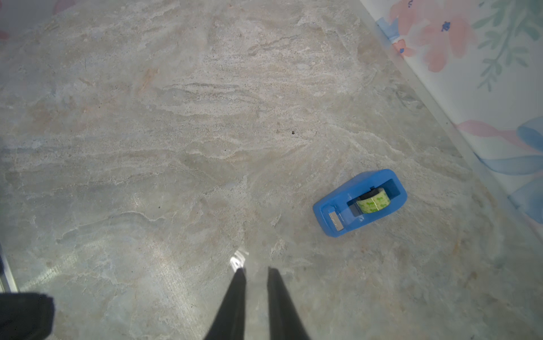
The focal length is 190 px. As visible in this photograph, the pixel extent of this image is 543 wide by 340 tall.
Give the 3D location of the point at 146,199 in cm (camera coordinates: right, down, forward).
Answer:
(-18.0, 4.4, 30.2)

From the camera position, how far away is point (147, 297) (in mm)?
281

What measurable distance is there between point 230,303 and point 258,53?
362 millimetres

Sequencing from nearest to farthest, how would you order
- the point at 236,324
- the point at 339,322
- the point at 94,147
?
1. the point at 236,324
2. the point at 339,322
3. the point at 94,147

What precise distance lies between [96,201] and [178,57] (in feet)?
0.857

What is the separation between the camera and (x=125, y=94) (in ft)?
1.073

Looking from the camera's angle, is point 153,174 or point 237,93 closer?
point 153,174

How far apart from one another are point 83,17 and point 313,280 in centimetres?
58.6

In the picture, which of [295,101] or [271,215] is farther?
[295,101]

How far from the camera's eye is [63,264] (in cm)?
28.4

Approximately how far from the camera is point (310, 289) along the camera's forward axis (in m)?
0.287

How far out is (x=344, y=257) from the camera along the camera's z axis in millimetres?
295

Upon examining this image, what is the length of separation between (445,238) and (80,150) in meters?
0.606

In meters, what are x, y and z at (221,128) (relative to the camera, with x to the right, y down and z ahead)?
(-0.066, -0.065, 0.321)

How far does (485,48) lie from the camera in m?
0.265

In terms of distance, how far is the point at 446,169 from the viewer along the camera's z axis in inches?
12.58

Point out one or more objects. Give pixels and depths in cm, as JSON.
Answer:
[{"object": "yellow-green tape", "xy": [373, 203], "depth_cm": 25.1}, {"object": "table", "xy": [176, 132], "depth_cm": 31.9}, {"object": "blue dispenser", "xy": [341, 198], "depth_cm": 27.5}]

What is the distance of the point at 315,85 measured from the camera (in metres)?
0.336
